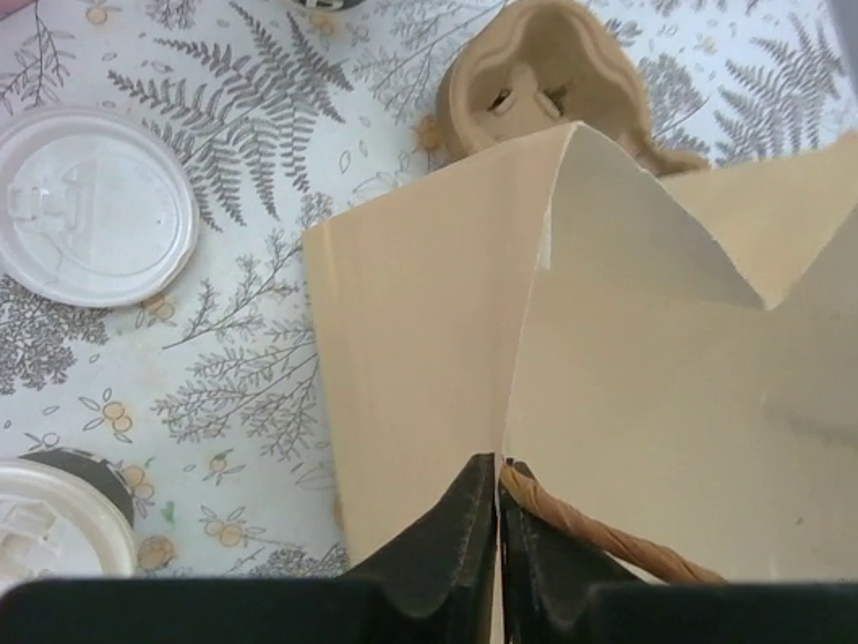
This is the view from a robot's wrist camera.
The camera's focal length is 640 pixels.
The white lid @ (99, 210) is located 275 mm from the end effector's fingertips.
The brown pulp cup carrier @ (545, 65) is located 294 mm from the end effector's fingertips.
